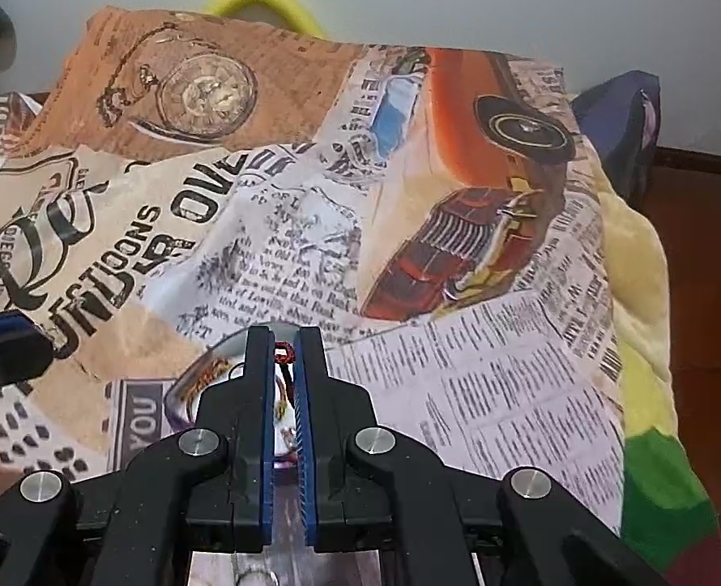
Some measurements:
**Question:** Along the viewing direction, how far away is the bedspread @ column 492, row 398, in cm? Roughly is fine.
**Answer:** 31 cm.

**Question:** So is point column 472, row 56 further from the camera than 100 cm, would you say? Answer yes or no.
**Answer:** No.

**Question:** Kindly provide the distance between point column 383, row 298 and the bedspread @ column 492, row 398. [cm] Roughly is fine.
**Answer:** 12 cm.

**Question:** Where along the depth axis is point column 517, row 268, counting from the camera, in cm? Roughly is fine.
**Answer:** 41 cm.

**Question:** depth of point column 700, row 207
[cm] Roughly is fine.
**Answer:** 149 cm.

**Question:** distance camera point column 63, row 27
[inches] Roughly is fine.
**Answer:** 50 in.

